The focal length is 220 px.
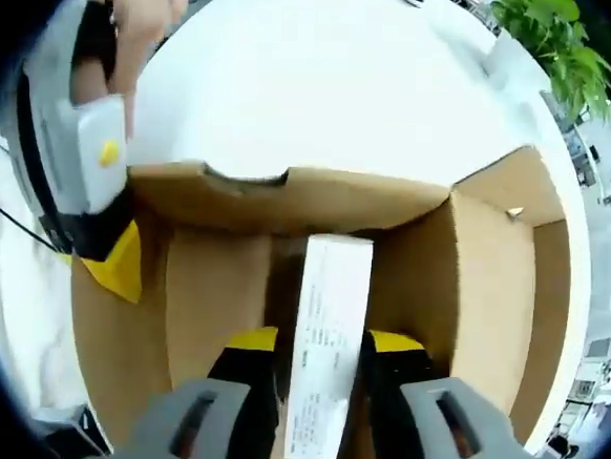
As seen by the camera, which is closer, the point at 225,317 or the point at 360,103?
the point at 225,317

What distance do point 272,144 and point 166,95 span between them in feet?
0.472

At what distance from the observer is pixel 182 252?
13.9cm

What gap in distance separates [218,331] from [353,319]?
0.320 feet

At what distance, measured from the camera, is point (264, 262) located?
0.478 ft

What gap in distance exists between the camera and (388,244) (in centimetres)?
11.8

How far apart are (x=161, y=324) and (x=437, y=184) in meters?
0.180

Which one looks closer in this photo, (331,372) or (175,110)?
(331,372)

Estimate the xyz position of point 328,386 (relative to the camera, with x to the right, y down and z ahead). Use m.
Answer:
(0.009, 0.068, 0.078)

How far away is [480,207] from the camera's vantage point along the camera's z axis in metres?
0.076

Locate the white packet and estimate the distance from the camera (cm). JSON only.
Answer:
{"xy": [324, 352], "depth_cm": 8.2}

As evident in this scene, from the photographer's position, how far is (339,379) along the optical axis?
0.079m

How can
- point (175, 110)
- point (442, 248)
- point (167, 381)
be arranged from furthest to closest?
point (175, 110) → point (167, 381) → point (442, 248)

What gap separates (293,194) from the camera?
0.257 feet

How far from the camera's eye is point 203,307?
13.4 centimetres

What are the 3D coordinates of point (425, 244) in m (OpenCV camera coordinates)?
(0.053, 0.006, 0.087)

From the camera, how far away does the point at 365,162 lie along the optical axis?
17.3 cm

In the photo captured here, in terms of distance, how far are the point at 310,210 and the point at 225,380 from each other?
75 millimetres
